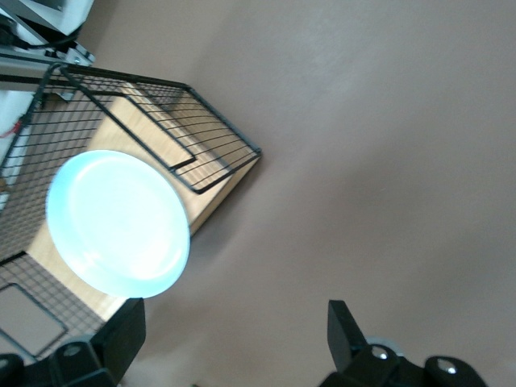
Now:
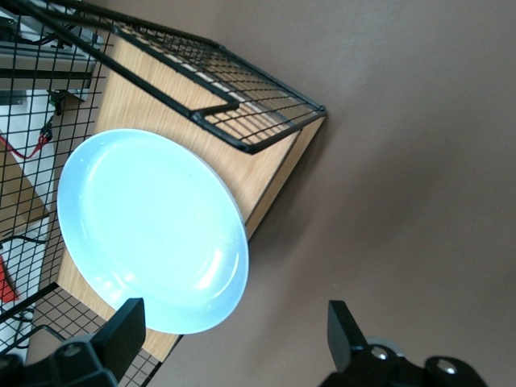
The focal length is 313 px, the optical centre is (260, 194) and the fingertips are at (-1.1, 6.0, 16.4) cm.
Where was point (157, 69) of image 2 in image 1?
[143, 122]
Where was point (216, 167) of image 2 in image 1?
[176, 187]
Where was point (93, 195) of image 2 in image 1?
[78, 194]
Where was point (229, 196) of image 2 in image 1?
[182, 207]
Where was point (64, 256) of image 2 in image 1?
[38, 232]
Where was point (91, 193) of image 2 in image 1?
[76, 192]
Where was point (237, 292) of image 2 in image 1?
[177, 272]
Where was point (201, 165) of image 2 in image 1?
[165, 185]
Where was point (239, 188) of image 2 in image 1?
[188, 202]
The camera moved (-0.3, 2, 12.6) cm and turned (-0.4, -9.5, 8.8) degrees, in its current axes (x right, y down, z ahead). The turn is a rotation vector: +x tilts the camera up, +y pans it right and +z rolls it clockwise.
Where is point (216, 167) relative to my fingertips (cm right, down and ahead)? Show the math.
In image 1: (176, 187)
Lens distortion: small
Without the rotation = (176, 187) rotated by (0.4, 9.5, -8.8) degrees = (229, 194)
Disparity in y = 194 − 167 = 27 px
Pixels from centre = 194 − 194 = 0 px
Depth = (focal length × move down − pixels from centre × move ahead) / disparity = (313 × 2 − 0 × 12.6) / 27 = (626 − 0) / 27 = 626 / 27 = 23.2 cm
Right of the camera = (x − centre x) × depth / focal length = (216 − 260) × 23.2 / 313 = -3.3 cm
Down from the camera = (y − centre y) × depth / focal length = (167 − 194) × 23.2 / 313 = -2.0 cm
From the fingertips = (right, down, depth) − fingertips = (-3.3, -2.0, 23.2) − (-1.1, 6.0, 16.4) = (-2.2, -8.0, 6.8) cm
Between the fingers? no
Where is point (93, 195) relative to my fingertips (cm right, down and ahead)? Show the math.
In image 1: (78, 194)
Lens distortion: small
Without the rotation = (78, 194) rotated by (0.4, 9.5, -8.8) degrees = (143, 214)
Disparity in x = 143 − 93 = 50 px
Pixels from centre = 143 − 260 = -117 px
Depth = (focal length × move right − pixels from centre × move ahead) / disparity = (313 × (-0.3) − (-117) × 12.6) / 50 = (-93.9 − (-1474.2)) / 50 = 1380.3 / 50 = 27.6 cm
Right of the camera = (x − centre x) × depth / focal length = (93 − 260) × 27.6 / 313 = -14.7 cm
Down from the camera = (y − centre y) × depth / focal length = (195 − 194) × 27.6 / 313 = 0.1 cm
From the fingertips = (right, down, depth) − fingertips = (-14.7, 0.1, 27.6) − (-1.1, 6.0, 16.4) = (-13.6, -5.9, 11.2) cm
Between the fingers? no
